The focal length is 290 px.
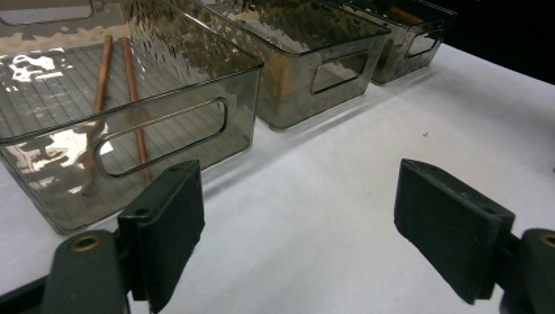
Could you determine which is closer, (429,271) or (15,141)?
(15,141)

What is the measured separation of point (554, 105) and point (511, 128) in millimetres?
137

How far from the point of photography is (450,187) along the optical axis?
77 millimetres

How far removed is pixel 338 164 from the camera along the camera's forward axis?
0.250 m

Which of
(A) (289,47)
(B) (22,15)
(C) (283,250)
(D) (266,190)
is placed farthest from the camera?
(A) (289,47)

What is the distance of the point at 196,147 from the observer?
19.8 centimetres

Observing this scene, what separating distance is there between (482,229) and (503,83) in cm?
49.9

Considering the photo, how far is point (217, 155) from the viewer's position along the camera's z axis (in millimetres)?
220

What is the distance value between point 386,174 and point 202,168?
15.6 cm

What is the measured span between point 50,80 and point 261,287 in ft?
0.941

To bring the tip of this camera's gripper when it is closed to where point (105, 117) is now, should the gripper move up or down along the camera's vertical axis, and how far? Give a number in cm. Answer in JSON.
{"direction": "up", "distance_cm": 2.7}

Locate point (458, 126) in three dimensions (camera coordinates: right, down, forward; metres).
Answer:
(0.209, -0.036, 0.325)

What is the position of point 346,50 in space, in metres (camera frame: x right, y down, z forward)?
(0.063, -0.098, 0.260)

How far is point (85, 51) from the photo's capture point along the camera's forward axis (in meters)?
0.329

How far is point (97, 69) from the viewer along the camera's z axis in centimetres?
30.3

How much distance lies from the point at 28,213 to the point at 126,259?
164mm

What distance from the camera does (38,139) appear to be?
124 mm

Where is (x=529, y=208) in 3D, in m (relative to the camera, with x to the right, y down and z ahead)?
(0.215, 0.044, 0.240)

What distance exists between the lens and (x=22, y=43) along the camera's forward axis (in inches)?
11.85

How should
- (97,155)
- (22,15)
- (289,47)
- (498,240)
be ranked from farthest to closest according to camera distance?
(289,47), (22,15), (97,155), (498,240)

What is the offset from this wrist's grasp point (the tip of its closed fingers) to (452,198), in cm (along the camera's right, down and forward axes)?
(3.6, 0.3, -4.0)

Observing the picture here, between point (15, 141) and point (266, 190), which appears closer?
point (15, 141)

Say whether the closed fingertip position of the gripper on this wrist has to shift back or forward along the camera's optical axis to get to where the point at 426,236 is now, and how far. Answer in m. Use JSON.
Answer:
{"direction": "back", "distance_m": 0.030}

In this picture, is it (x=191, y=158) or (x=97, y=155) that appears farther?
(x=191, y=158)

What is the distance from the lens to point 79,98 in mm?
263

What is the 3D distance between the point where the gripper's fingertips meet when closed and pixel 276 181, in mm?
112

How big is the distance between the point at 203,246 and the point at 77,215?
2.90 inches
